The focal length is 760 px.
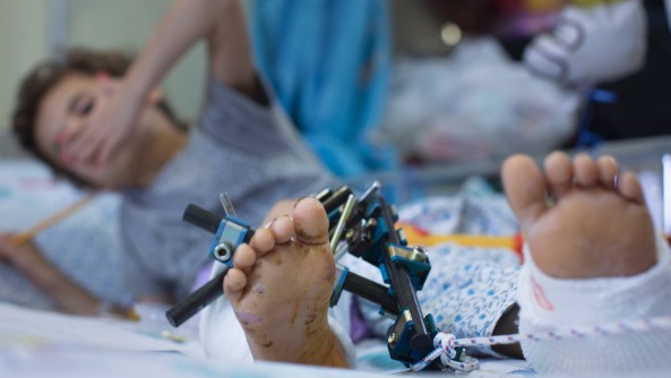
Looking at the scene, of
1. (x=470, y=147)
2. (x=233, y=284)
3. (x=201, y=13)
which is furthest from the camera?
(x=470, y=147)

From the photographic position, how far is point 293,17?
1.55m

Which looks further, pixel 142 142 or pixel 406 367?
pixel 142 142

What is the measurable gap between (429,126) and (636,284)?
1.12m

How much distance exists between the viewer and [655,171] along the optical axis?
3.48 feet

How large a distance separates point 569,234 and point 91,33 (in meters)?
1.45

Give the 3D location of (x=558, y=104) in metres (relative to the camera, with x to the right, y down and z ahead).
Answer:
(0.40, -0.15, 1.34)

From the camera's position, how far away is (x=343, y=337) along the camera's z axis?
0.53m

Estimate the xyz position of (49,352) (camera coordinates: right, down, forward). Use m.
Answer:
(-0.13, 0.08, 0.36)

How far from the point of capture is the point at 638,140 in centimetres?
118

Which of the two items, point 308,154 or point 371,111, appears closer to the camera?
point 308,154

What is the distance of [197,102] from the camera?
1.61 metres

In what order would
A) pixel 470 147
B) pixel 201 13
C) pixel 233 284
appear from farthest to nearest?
pixel 470 147 → pixel 201 13 → pixel 233 284

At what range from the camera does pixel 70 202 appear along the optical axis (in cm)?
144

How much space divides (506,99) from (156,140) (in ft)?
2.16

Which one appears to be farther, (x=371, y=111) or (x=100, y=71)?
(x=371, y=111)

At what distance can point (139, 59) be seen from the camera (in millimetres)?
1140

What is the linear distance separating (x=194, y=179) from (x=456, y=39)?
0.86m

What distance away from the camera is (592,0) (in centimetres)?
109

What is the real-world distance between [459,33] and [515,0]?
0.56 ft

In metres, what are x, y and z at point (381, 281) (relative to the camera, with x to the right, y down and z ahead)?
(0.04, 0.07, 0.61)

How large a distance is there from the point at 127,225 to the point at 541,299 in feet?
2.91

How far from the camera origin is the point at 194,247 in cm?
113
